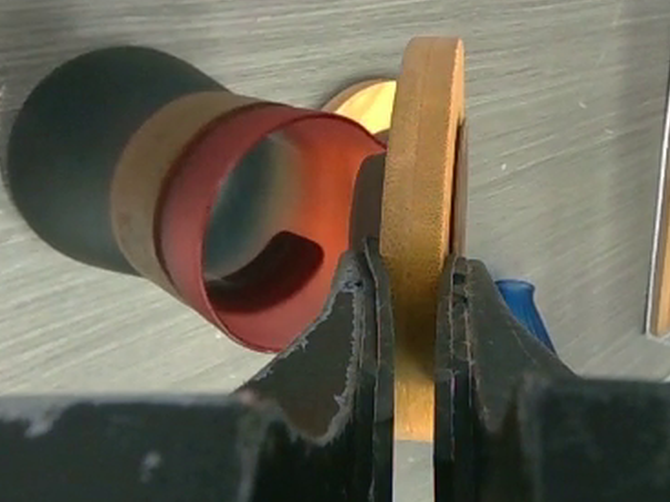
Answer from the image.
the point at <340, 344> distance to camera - 93 mm.
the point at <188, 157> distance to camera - 203 mm.
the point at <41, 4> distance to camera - 271 mm.
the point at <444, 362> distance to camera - 88 mm.
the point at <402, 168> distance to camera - 132 mm.
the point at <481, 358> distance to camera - 86 mm.
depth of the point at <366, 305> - 109 mm.
